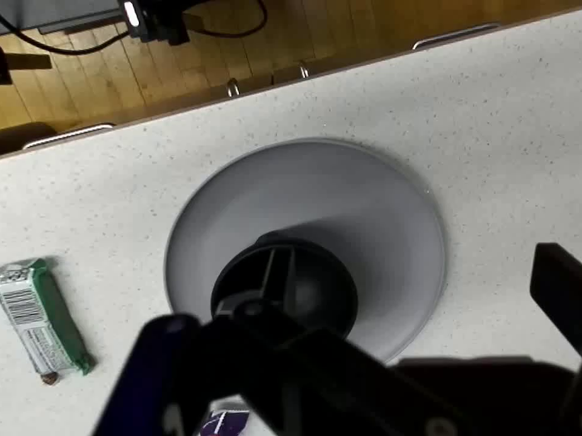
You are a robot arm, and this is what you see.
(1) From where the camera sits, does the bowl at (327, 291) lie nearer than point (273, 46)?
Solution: Yes
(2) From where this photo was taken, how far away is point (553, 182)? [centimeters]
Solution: 41.1 centimeters
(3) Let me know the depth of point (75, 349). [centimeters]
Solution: 44.2 centimeters
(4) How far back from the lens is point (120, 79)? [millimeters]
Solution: 1199 millimeters
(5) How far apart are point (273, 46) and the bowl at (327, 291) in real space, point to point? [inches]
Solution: 37.9 inches
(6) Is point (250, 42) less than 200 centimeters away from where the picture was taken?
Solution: Yes
